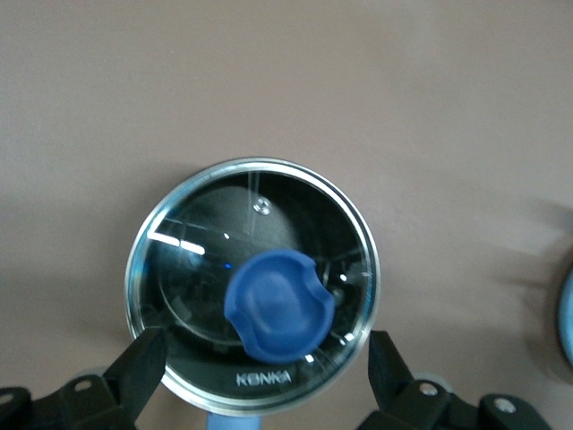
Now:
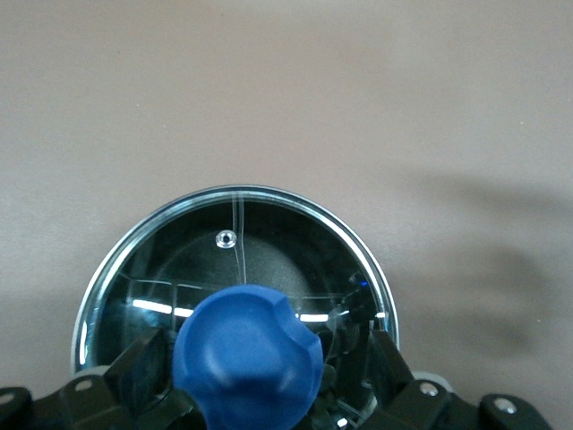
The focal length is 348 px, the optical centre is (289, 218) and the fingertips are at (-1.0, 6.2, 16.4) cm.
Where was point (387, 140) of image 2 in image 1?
[389, 128]
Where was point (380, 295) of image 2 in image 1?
[369, 266]
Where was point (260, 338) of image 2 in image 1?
[289, 290]
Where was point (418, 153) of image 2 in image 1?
[412, 145]
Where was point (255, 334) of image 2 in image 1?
[286, 287]
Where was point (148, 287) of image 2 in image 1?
[181, 228]
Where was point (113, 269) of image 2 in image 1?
[161, 215]
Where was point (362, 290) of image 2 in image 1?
[352, 259]
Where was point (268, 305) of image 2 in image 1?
[298, 267]
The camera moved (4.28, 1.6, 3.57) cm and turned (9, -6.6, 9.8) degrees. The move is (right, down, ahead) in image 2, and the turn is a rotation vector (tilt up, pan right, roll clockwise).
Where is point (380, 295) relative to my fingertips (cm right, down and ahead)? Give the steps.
Match in image 1: (369, 266)
Lens distortion: small
With the camera's turn undone = (369, 266) rotated by (-9, 6.6, -9.8) degrees = (428, 307)
Shift in x = 428 - 380 = 48 px
Pixels from centre = 428 - 289 = 139 px
Depth = (focal length × move right - pixels from centre × move ahead) / shift = (348 × 4.28 - 139 × 3.57) / 48 = (1489.44 - 496.23) / 48 = 993.21 / 48 = 20.7 cm
Right of the camera = (x - centre x) × depth / focal length = (380 - 289) × 20.7 / 348 = 5.4 cm
Down from the camera = (y - centre y) × depth / focal length = (295 - 218) × 20.7 / 348 = 4.6 cm
From the fingertips = (right, down, depth) - fingertips = (5.4, 4.6, 20.7) - (-1.0, 6.2, 16.4) = (6.4, -1.6, 4.3) cm
Would closing now pinch that exact spot? no
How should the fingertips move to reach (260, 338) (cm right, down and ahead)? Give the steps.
Match in image 1: (289, 290)
Lens distortion: small
With the camera's turn undone = (289, 290) rotated by (-9, 6.6, -9.8) degrees = (348, 345)
Shift in x = 348 - 260 = 88 px
Pixels from centre = 348 - 289 = 59 px
Depth = (focal length × move right - pixels from centre × move ahead) / shift = (348 × 4.28 - 59 × 3.57) / 88 = (1489.44 - 210.63) / 88 = 1278.81 / 88 = 14.5 cm
Right of the camera = (x - centre x) × depth / focal length = (260 - 289) × 14.5 / 348 = -1.2 cm
Down from the camera = (y - centre y) × depth / focal length = (338 - 218) × 14.5 / 348 = 5.0 cm
From the fingertips = (right, down, depth) - fingertips = (-1.2, 5.0, 14.5) - (-1.0, 6.2, 16.4) = (-0.2, -1.2, -1.9) cm
Would closing now pinch that exact spot? maybe
